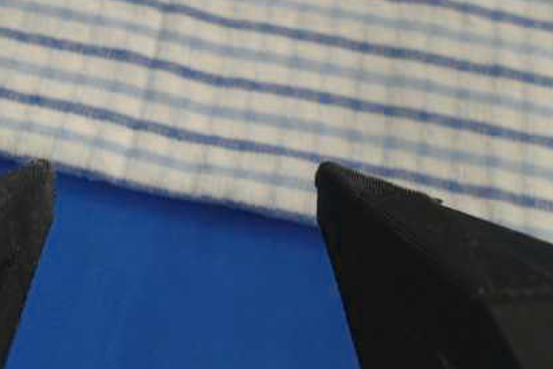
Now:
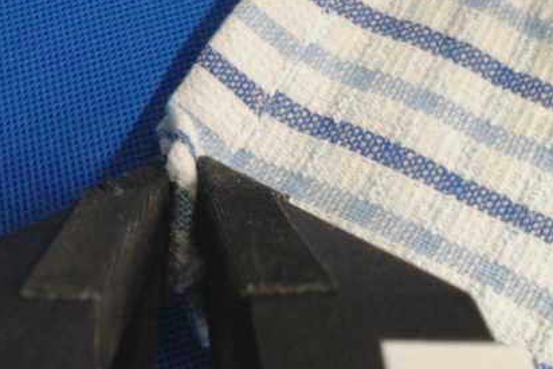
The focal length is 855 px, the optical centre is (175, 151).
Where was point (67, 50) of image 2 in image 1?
out of view
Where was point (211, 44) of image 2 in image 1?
out of view
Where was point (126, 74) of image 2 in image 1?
out of view
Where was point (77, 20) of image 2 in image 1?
out of view
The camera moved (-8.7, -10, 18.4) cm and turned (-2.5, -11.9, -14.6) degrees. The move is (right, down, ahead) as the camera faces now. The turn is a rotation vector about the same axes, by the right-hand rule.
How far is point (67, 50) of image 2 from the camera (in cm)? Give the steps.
Match in image 1: out of view, so can't triangulate
Estimated depth ~ 17.8 cm
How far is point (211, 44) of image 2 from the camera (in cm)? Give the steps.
Match in image 1: out of view, so can't triangulate
Estimated depth ~ 16.6 cm
